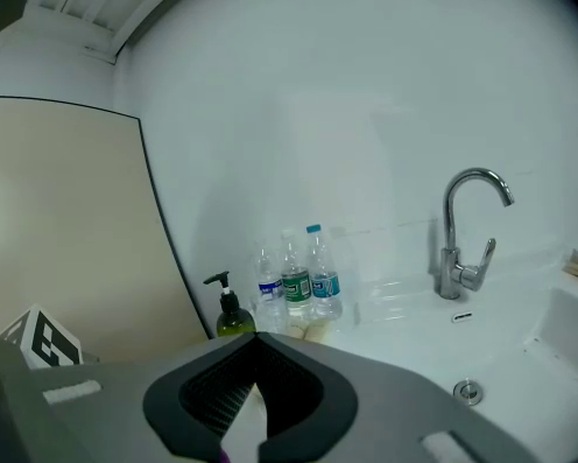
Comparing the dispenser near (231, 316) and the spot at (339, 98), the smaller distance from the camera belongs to the dispenser near (231, 316).
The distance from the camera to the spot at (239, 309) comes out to 9in.
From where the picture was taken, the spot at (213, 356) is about 3in away.
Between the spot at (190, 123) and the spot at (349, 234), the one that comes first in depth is the spot at (349, 234).
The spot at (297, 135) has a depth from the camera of 18in.
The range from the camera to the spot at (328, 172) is 18in.
